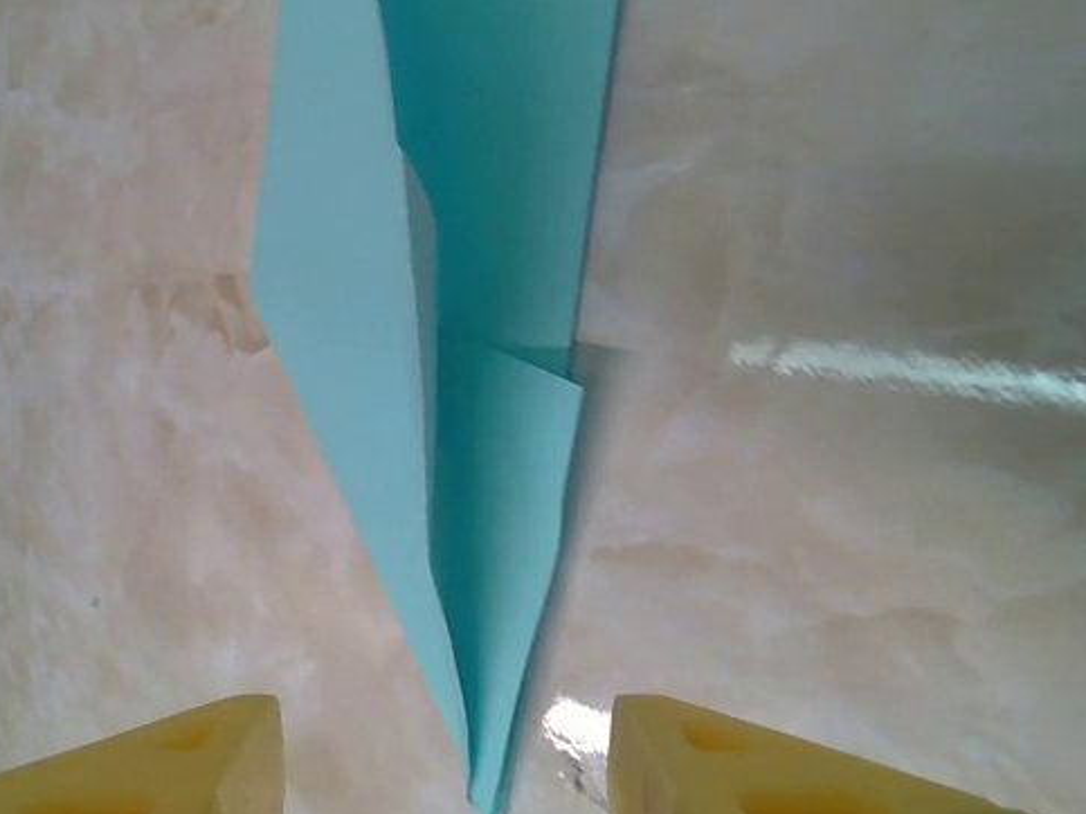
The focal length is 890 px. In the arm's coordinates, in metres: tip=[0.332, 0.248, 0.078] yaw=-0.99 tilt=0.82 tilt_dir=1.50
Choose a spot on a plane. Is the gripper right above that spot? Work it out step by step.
Plane: pixel (466, 304)
Where the gripper would land: (716, 617)
Error right in the image ~ -0.050 m
Error up in the image ~ 0.055 m
Image right, in the arm's axes = (cos(yaw), sin(yaw)) = (cos(-0.99), sin(-0.99)) = (0.549, -0.836)
Image up, in the arm's axes = (-sin(yaw), cos(yaw)) = (0.836, 0.549)
Move = error right * image right + error up * image up = -0.050 * (0.549, -0.836) + 0.055 * (0.836, 0.549) = (0.019, 0.072) m
Goal = tip + move = (0.332, 0.248) + (0.019, 0.072) = (0.351, 0.320) m
Distance to move = sqrt(0.019**2 + 0.072**2) = 0.074 m
Lined up (within 0.02 m)? 0.074 >= 0.02, so no
